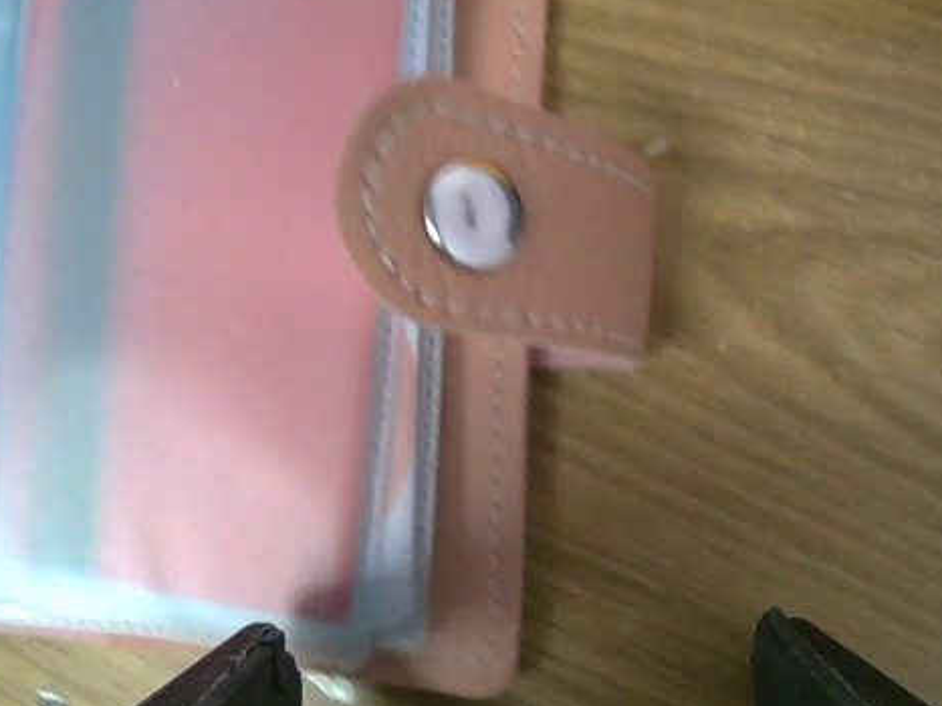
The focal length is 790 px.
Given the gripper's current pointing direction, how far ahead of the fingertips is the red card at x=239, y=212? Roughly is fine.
Around 0.03 metres.

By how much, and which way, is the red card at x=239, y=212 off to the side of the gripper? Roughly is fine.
Left: 0.04 metres.

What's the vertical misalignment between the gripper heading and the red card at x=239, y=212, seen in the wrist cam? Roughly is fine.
Up: 0.05 metres.

